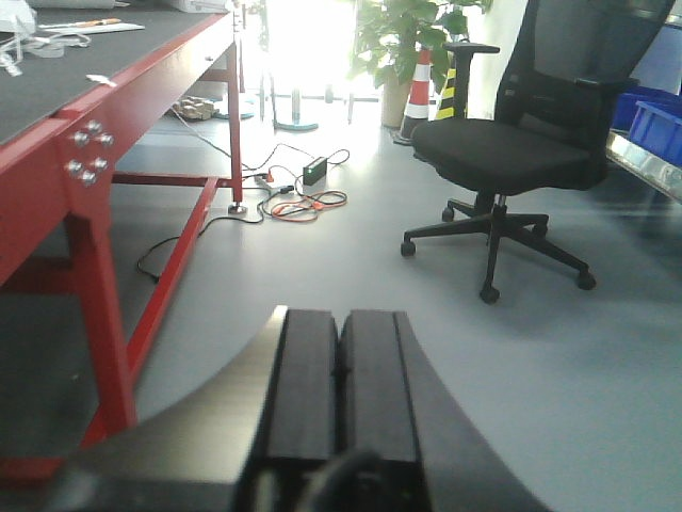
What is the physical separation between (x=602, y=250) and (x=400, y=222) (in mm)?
755

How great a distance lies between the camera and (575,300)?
1.68 m

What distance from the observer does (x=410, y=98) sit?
10.171 feet

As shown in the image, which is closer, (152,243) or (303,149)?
(152,243)

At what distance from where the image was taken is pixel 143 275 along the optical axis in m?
1.66

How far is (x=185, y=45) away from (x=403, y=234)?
47.48 inches

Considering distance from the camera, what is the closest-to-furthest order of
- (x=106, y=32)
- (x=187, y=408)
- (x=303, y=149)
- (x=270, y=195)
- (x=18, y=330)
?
(x=187, y=408), (x=106, y=32), (x=18, y=330), (x=270, y=195), (x=303, y=149)

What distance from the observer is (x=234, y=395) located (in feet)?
0.28

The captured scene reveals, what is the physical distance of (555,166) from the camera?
151.5 cm

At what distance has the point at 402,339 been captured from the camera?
106 millimetres

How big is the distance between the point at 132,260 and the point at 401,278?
0.88 metres

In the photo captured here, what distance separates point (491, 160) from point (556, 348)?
552 mm

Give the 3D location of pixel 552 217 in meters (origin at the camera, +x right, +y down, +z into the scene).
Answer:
(0.943, -0.061, 2.247)

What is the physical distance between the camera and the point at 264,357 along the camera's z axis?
0.10m

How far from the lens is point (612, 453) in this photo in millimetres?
1145

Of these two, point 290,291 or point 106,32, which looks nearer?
point 106,32

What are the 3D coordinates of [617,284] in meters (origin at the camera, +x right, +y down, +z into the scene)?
(0.961, 0.175, 1.780)

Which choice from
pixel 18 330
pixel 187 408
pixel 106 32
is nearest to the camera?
pixel 187 408

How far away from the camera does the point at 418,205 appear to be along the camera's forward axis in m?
2.28

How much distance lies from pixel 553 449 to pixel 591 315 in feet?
1.97

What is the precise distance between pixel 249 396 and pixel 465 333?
4.896 feet

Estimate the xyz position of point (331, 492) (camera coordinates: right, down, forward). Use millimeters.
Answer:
(0, 35, 71)

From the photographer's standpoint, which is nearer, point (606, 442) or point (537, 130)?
point (606, 442)
